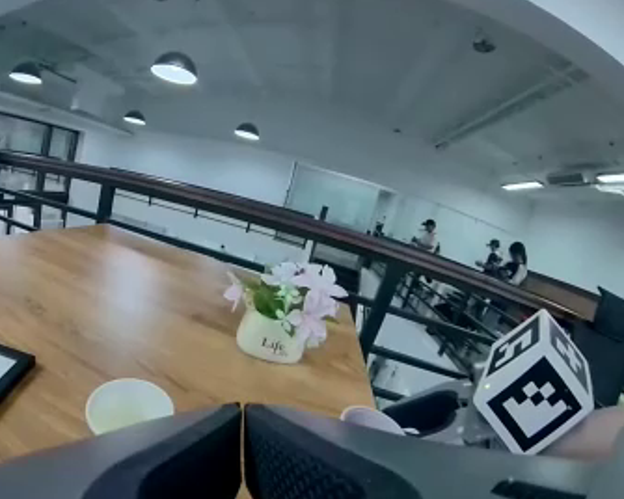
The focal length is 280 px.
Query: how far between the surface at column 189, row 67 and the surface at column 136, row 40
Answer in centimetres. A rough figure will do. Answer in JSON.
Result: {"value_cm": 204}
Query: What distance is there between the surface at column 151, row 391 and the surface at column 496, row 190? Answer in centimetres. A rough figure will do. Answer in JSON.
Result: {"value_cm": 703}
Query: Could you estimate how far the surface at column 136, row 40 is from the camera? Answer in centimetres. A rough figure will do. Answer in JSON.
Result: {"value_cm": 330}
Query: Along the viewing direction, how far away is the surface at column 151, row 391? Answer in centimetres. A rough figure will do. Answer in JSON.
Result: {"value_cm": 21}
